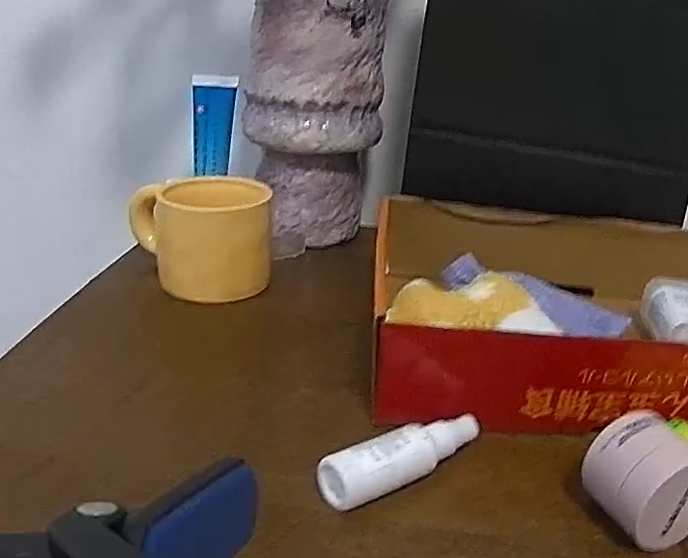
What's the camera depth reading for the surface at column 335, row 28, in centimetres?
61.8

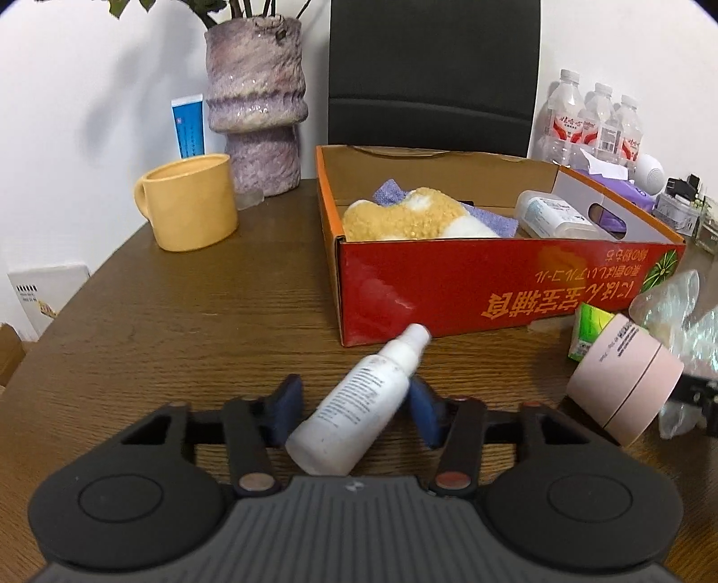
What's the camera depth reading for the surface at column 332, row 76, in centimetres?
32.0

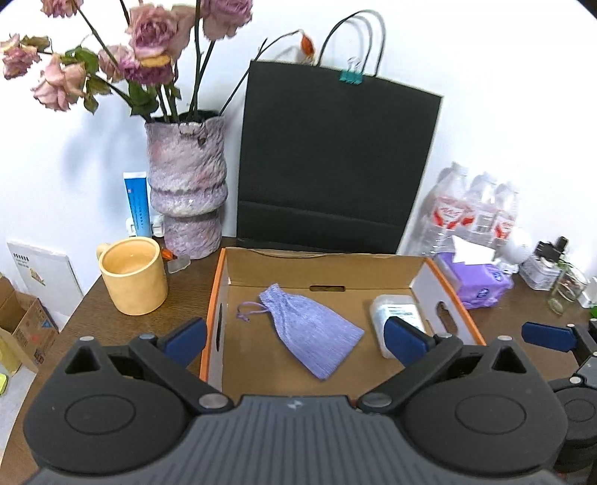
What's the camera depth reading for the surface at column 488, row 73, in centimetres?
33.7

